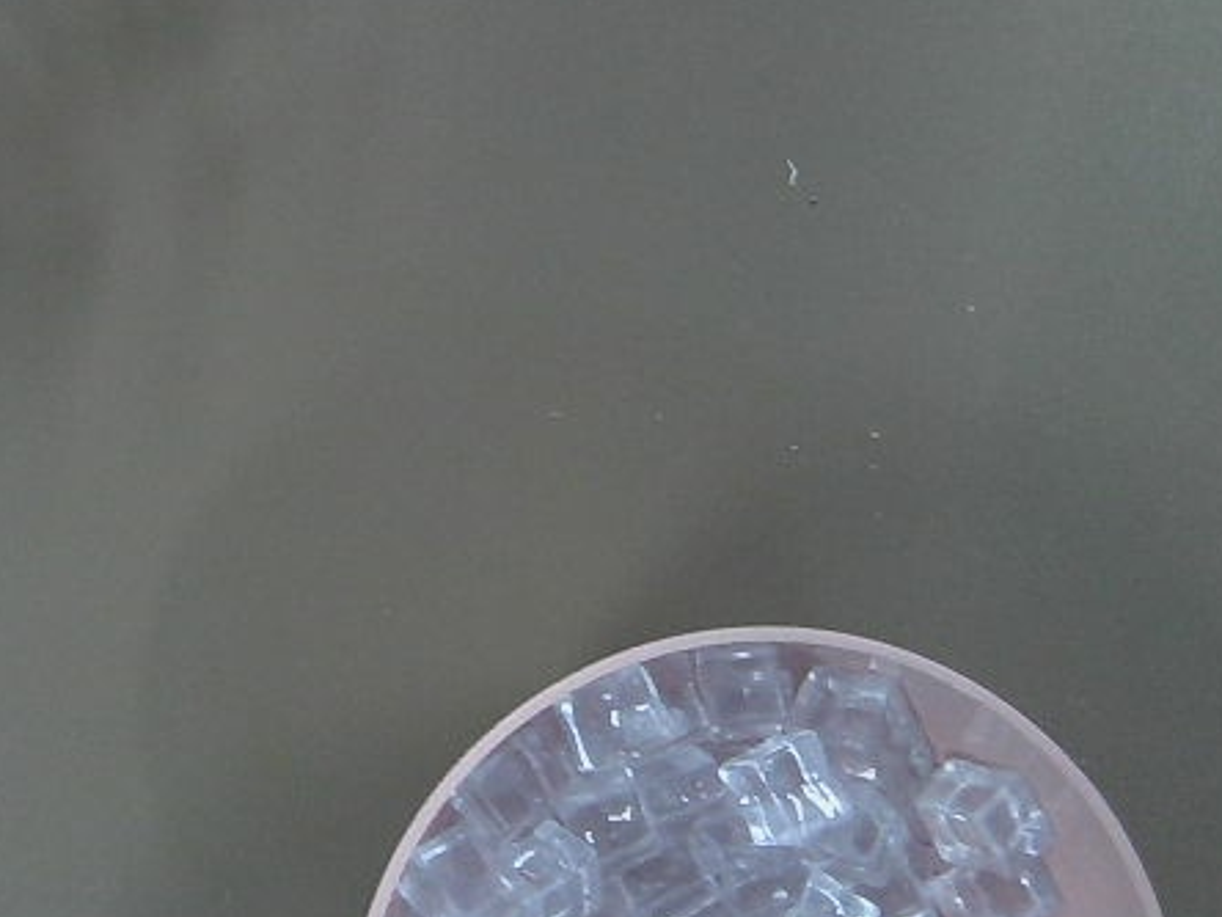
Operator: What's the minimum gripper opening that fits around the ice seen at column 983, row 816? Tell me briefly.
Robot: The ice seen at column 983, row 816 is roughly 2.8 cm across.
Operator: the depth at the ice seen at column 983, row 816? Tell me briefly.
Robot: The camera is separated from the ice seen at column 983, row 816 by 32.9 cm.
